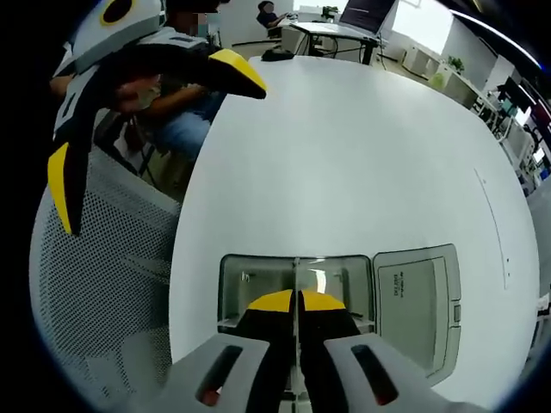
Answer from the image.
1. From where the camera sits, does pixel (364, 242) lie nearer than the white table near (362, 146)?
Yes.
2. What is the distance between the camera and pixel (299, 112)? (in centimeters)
About 28 cm.
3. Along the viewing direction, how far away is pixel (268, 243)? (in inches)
Depth: 7 in.
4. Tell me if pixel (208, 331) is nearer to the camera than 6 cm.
No.
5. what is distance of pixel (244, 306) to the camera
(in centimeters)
It's 15 cm away.
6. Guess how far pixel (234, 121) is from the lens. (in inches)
It's roughly 10 in from the lens.
